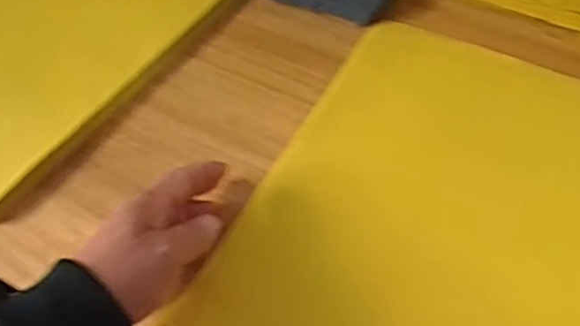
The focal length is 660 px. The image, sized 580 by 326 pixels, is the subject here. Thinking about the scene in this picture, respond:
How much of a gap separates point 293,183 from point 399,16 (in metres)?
0.178

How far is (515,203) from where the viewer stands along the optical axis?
43.7 cm

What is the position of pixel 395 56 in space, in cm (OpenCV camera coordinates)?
(8.0, -8.1, 49.4)

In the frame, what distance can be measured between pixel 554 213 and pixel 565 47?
144mm

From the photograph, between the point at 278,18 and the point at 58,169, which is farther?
the point at 278,18

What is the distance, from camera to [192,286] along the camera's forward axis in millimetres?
417

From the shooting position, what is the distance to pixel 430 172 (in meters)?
0.452

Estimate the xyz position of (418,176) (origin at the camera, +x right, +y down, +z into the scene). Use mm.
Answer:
(88, 9, 451)

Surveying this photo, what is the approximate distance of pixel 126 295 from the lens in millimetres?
338

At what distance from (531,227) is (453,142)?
7.8cm

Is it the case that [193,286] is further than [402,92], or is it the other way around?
[402,92]

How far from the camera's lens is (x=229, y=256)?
0.426 meters

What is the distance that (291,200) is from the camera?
0.445m

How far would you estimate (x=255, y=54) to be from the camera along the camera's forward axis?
20.86 inches

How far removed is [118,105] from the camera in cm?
50.8

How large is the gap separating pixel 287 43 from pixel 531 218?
0.761 feet

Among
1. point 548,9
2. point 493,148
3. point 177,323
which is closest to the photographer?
point 177,323

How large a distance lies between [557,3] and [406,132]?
0.158m

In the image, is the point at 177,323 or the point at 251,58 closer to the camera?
the point at 177,323

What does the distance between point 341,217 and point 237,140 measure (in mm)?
103

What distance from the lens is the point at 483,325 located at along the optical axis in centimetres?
40.9

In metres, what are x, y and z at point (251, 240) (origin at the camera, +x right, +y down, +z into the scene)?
(-0.025, 0.050, 0.431)

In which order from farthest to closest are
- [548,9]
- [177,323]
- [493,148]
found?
[548,9] → [493,148] → [177,323]
